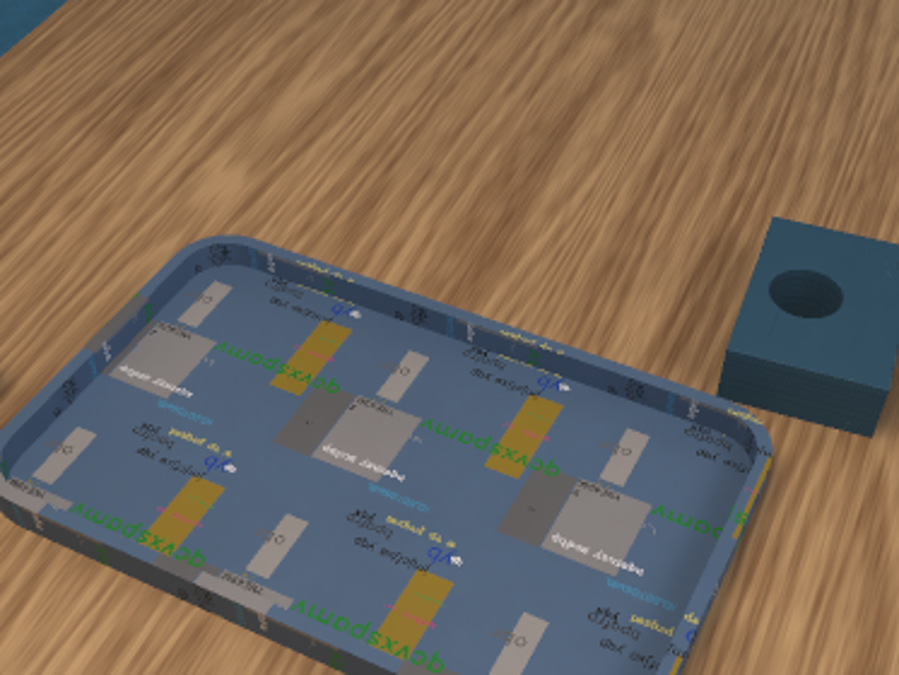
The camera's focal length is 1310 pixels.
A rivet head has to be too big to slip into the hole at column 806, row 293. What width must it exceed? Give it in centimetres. 3
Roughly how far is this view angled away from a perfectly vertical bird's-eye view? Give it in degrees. 46
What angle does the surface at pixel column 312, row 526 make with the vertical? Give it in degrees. 90
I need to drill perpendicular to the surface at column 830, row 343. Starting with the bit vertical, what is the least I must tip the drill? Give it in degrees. 0
